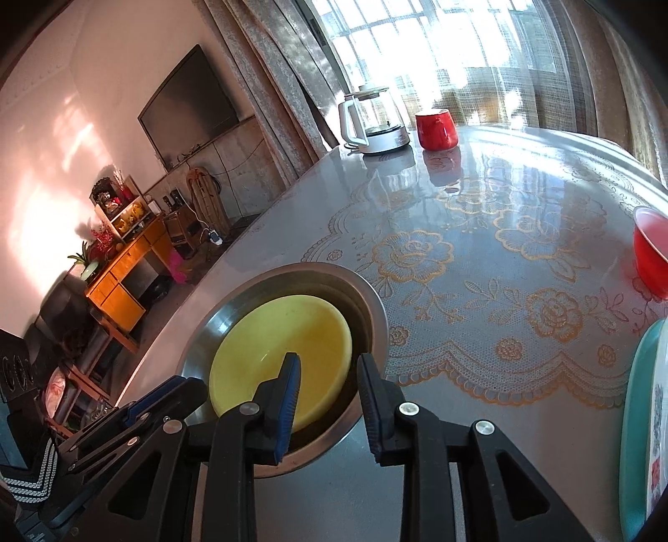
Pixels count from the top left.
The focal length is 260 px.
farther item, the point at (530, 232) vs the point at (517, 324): The point at (530, 232)
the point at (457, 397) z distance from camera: 14.7 centimeters
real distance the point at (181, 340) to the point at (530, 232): 46.2 centimeters
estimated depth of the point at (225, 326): 22.1 centimeters
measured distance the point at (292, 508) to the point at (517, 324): 21.5 centimeters
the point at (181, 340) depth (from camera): 31.2 centimeters
